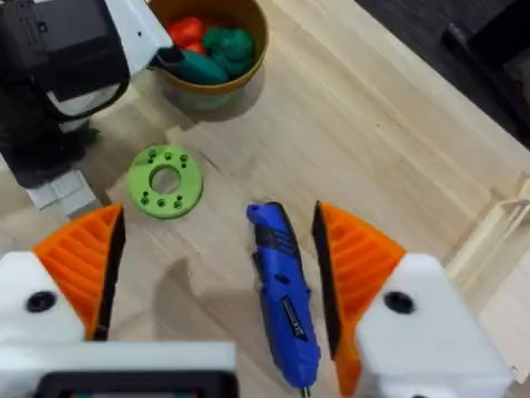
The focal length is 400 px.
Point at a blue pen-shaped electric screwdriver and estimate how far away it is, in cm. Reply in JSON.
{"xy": [286, 290], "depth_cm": 43.7}
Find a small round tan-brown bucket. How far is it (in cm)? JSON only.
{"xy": [233, 85], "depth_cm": 43.2}
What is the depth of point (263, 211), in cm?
46.1
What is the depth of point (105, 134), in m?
0.505
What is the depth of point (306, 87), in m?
0.538
